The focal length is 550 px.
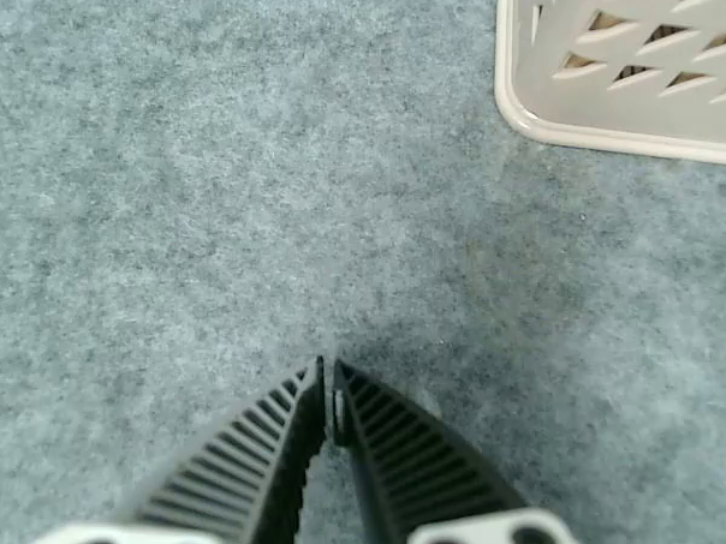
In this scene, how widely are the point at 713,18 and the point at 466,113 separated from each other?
6.7 centimetres

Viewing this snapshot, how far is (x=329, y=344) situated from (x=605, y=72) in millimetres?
109

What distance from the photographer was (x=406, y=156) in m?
0.168

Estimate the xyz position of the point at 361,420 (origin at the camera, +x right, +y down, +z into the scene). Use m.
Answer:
(0.000, 0.031, 0.115)

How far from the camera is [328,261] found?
15.9 centimetres

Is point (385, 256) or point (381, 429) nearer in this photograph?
point (381, 429)

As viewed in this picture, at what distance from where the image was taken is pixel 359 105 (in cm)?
16.9

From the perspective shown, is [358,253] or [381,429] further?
[358,253]

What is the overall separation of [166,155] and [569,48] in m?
0.116

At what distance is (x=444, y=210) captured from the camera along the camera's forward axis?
0.166m

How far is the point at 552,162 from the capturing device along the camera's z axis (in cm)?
17.2

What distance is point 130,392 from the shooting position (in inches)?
5.78

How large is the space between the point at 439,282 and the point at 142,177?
0.091 meters

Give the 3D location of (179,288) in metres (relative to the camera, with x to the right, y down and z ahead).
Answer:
(-0.051, 0.005, 0.152)

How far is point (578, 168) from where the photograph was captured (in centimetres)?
17.2

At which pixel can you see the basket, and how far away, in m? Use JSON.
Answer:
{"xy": [631, 99], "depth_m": 0.163}

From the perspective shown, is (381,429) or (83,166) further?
(83,166)

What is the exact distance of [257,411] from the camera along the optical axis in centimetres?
11.4
